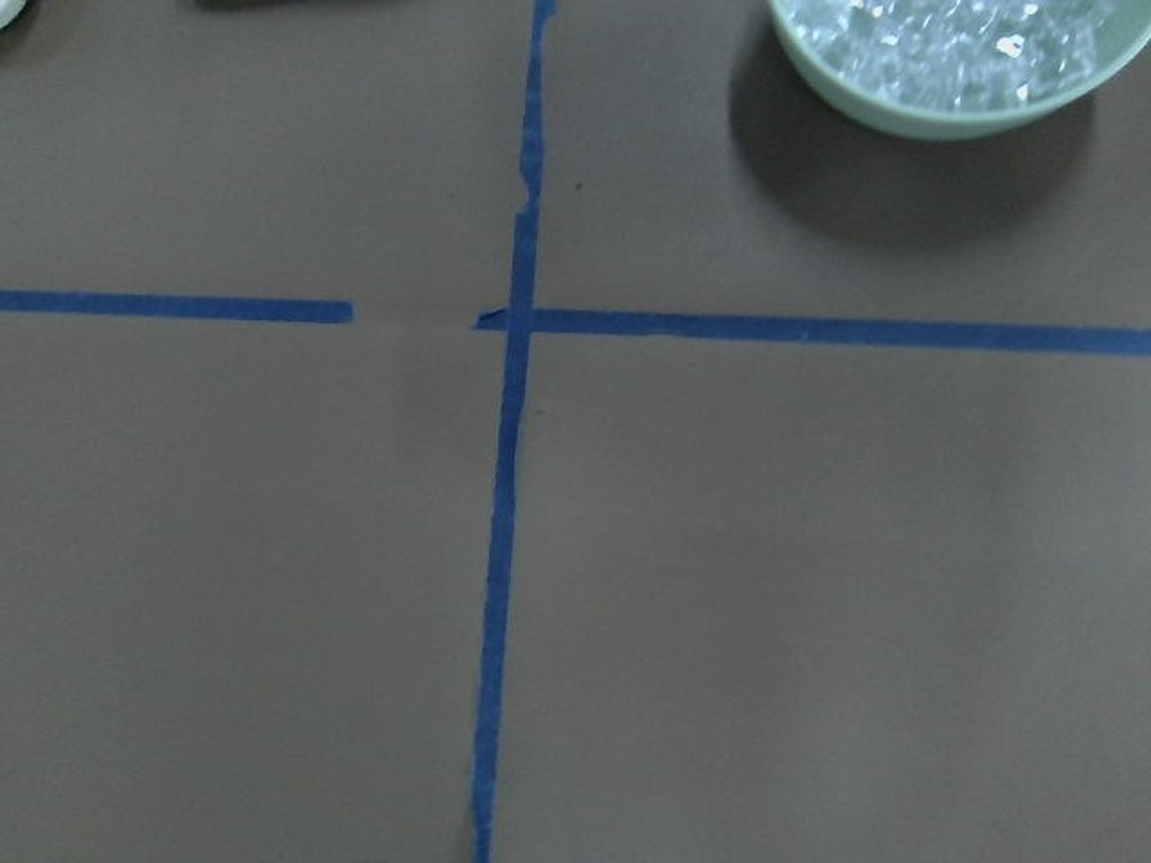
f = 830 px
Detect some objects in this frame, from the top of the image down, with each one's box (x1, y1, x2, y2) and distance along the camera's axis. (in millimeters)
1. light green bowl: [768, 0, 1151, 140], 282 mm
2. blue tape: [471, 0, 554, 863], 340 mm
3. blue tape: [0, 289, 354, 324], 368 mm
4. blue tape: [475, 309, 1151, 356], 324 mm

